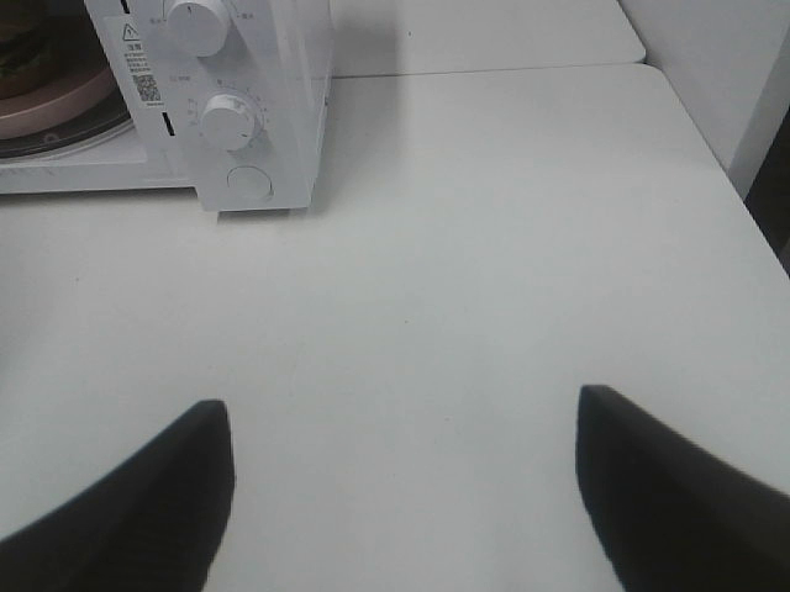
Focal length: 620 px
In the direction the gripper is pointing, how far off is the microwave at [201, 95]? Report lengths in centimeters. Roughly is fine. Approximately 36cm.
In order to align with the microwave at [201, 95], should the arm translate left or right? Pretty sure it's left.
